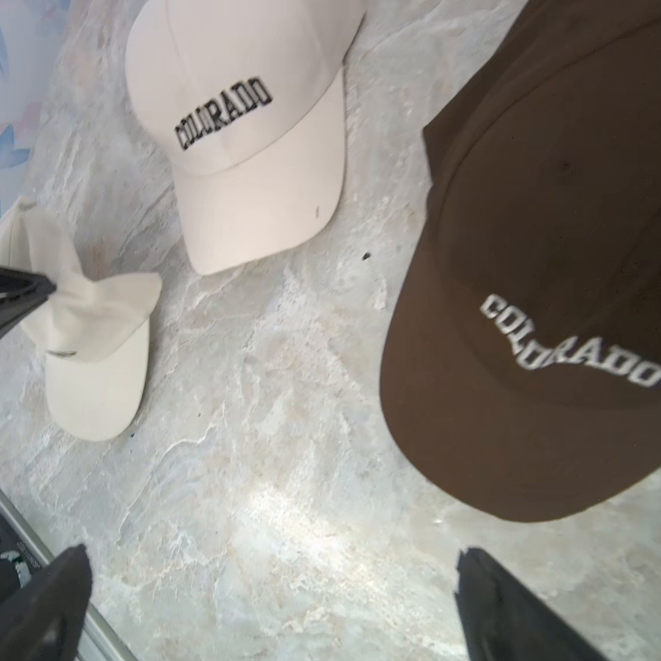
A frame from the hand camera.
1. If the brown cap seen at [635, 269] were pushed to the left in the image, would it end up nearer the photo's centre? Format: JSON
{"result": "yes"}
2. When laying out callouts, which side of the brown cap seen at [635, 269], right or left, is nearer the gripper? Format: JSON
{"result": "left"}
